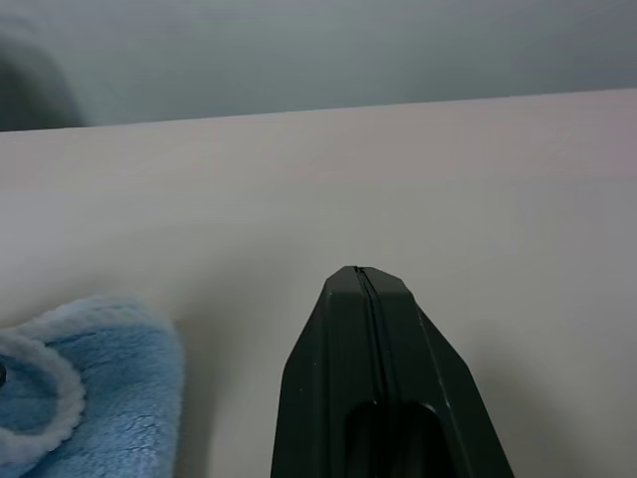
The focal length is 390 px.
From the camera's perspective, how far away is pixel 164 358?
141 mm

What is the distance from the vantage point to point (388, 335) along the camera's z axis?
0.218 feet

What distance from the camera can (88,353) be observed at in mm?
138

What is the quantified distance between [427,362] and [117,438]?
0.104 metres

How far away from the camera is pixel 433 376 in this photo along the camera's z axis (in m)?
0.061

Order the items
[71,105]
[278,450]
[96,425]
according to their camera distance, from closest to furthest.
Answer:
[278,450]
[96,425]
[71,105]

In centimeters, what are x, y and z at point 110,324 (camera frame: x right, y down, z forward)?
(-7.3, 3.1, 14.1)

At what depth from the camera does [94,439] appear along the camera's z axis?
0.118 m

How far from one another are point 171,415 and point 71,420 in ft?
0.099

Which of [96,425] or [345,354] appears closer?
[345,354]

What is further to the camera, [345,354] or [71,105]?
[71,105]

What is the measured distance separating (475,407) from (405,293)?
0.93 inches

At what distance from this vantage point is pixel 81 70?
861 millimetres

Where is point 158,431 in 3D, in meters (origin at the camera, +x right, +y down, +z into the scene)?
(-0.048, 0.060, 0.121)

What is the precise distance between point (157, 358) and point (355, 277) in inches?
3.68

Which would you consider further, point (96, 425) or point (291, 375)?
point (96, 425)

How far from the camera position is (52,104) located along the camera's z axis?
915mm

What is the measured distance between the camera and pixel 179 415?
0.426 ft

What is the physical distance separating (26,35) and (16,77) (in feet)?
0.376

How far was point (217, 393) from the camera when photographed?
0.470 ft

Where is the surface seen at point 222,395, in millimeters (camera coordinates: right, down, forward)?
(-33, 57, 142)

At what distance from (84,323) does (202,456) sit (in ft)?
0.206

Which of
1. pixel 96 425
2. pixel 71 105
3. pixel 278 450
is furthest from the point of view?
pixel 71 105
